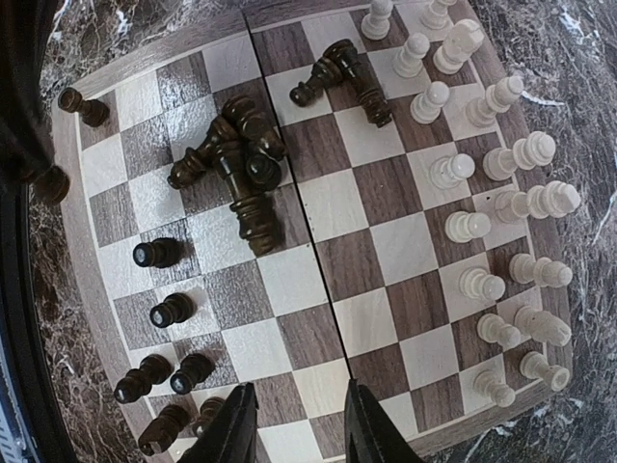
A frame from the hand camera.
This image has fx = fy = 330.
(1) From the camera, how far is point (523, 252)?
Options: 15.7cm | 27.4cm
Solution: 15.7cm
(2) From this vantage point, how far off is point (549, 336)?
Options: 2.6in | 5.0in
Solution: 5.0in
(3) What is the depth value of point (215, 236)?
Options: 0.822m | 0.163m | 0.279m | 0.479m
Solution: 0.163m
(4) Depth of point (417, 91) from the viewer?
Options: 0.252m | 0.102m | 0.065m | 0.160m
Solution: 0.160m
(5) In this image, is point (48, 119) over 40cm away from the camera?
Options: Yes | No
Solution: No
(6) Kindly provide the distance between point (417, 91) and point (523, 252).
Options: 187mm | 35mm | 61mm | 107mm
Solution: 107mm
